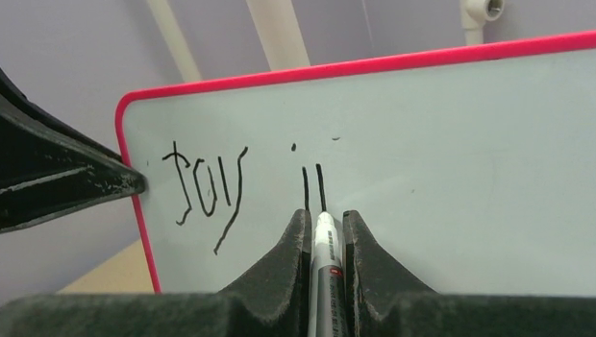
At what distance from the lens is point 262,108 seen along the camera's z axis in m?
0.221

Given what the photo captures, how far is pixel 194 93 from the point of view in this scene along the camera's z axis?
0.245 metres

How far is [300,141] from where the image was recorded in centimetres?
21.2

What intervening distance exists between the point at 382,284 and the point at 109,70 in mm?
591

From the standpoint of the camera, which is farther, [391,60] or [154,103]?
[154,103]

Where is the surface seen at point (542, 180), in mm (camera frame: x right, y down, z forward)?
(96, 4, 155)

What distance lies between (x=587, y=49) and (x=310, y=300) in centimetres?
12.9

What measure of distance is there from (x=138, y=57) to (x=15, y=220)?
1.344 feet

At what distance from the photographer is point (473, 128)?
6.50 inches

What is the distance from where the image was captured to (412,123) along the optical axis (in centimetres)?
17.9

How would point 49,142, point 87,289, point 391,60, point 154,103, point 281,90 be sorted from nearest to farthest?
point 391,60
point 281,90
point 49,142
point 154,103
point 87,289

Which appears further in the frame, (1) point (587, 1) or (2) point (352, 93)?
(1) point (587, 1)

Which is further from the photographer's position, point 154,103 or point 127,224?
point 127,224

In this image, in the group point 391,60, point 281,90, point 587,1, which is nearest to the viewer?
point 391,60

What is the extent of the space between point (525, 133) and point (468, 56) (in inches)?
1.49

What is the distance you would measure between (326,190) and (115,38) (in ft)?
1.610

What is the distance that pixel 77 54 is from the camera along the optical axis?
22.28 inches

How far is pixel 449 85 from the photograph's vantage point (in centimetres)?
16.7

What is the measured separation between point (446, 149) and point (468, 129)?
0.013m

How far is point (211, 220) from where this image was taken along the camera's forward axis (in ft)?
0.852

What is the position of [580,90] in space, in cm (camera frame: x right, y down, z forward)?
(10.2, -2.8, 14.2)

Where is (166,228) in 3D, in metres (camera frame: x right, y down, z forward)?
(-0.086, 0.040, 0.284)

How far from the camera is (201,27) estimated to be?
2.091ft
